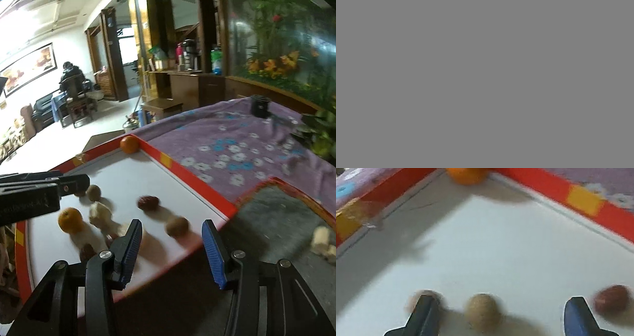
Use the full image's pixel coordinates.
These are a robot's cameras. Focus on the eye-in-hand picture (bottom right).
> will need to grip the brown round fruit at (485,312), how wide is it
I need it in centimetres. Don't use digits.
two centimetres
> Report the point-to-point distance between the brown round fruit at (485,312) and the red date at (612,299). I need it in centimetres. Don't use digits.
eight centimetres
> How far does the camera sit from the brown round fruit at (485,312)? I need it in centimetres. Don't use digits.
sixteen centimetres
